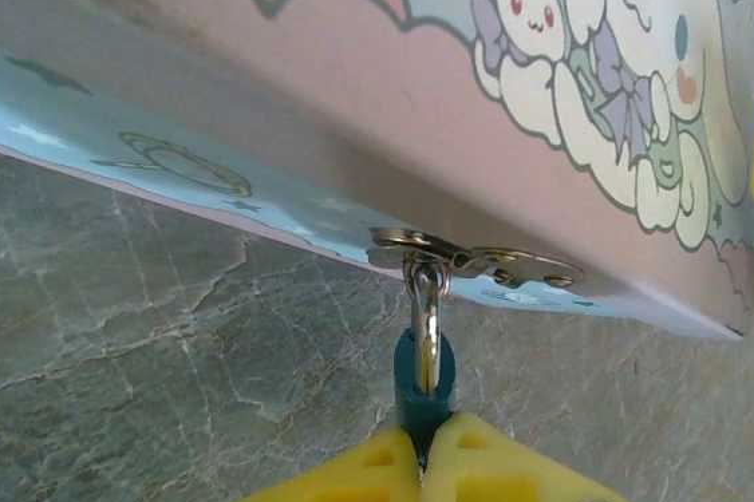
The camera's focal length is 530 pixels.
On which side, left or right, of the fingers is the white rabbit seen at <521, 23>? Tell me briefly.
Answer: My answer: right.
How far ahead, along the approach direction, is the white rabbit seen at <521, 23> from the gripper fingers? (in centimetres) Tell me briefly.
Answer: About 0.7 centimeters along the axis.
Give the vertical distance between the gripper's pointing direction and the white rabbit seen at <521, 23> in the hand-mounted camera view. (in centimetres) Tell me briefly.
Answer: About 6.9 centimeters up.
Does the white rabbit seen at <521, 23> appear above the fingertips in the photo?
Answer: Yes.
